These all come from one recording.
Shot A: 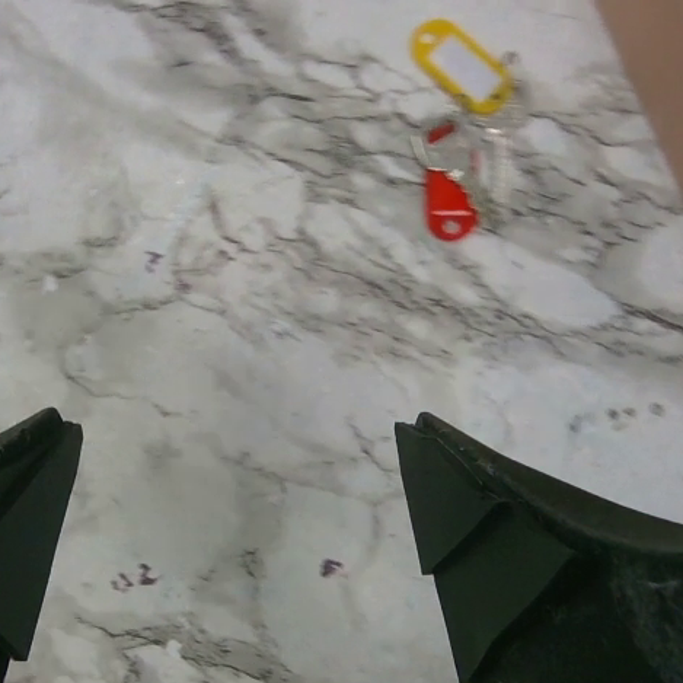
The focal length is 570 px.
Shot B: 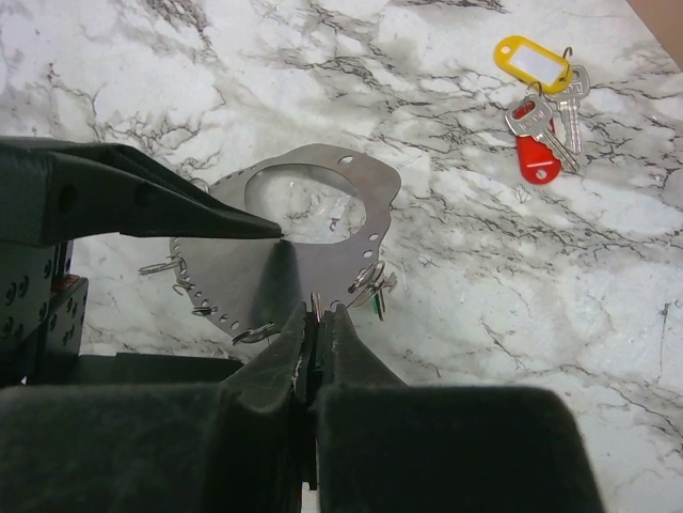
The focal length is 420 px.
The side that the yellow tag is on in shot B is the right.
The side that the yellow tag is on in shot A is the right.
